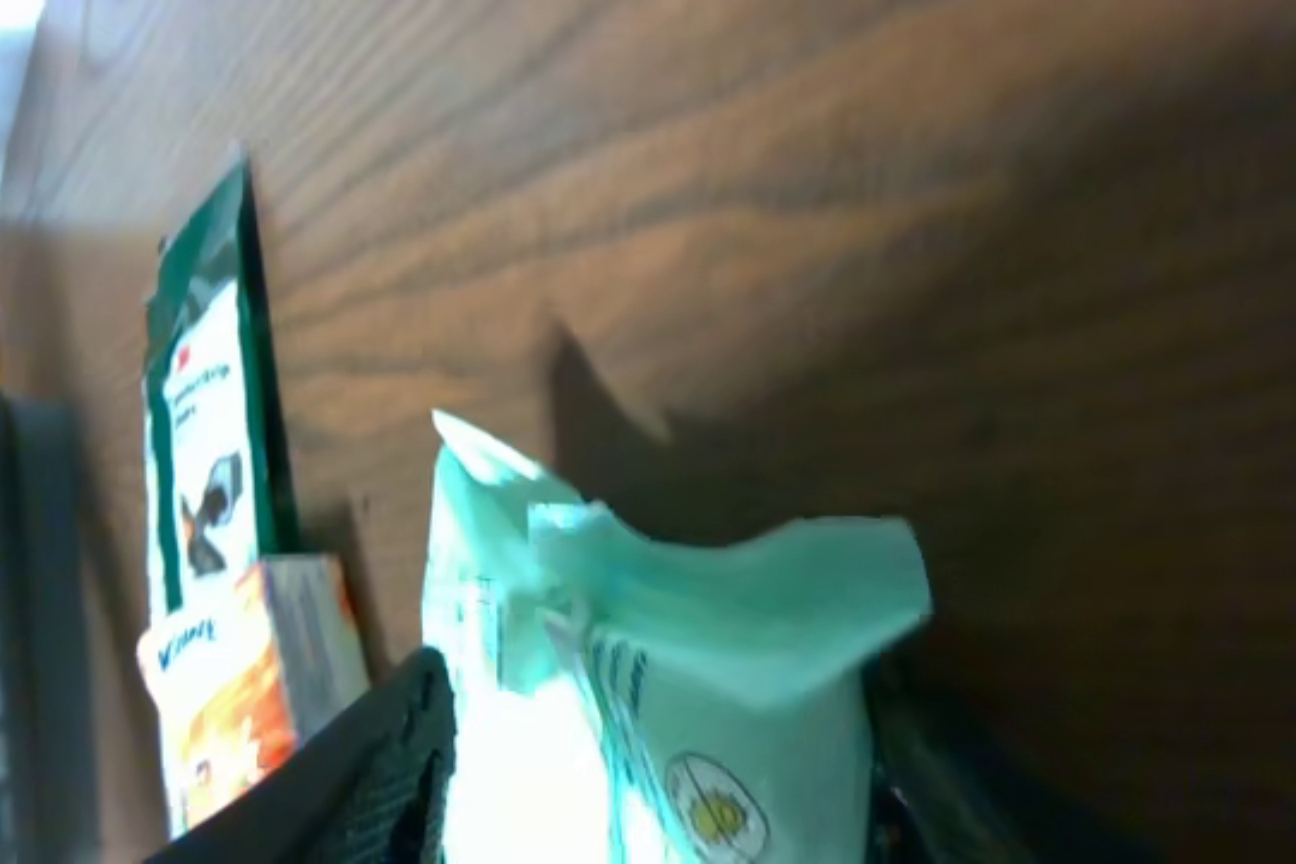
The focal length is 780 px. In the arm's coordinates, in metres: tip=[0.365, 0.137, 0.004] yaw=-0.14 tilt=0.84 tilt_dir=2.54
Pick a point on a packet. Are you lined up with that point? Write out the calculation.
Packet: at (699, 627)
Going straight down, the gripper lands at: (641, 714)
Offset right in the image: about 0.006 m
Offset up in the image: about 0.011 m
Image right, in the arm's axes = (cos(yaw), sin(yaw)) = (cos(-0.14), sin(-0.14)) = (0.990, -0.140)
Image up, in the arm's axes = (-sin(yaw), cos(yaw)) = (0.140, 0.990)
Move = offset right * image right + offset up * image up = 0.006 * (0.990, -0.140) + 0.011 * (0.140, 0.990) = (0.007, 0.010) m
Target = tip + move = (0.365, 0.137) + (0.007, 0.010) = (0.372, 0.147) m
Distance to move = sqrt(0.007^2 + 0.010^2) = 0.012 m
Lined up (within 0.02 m)? 0.012 < 0.02, so yes
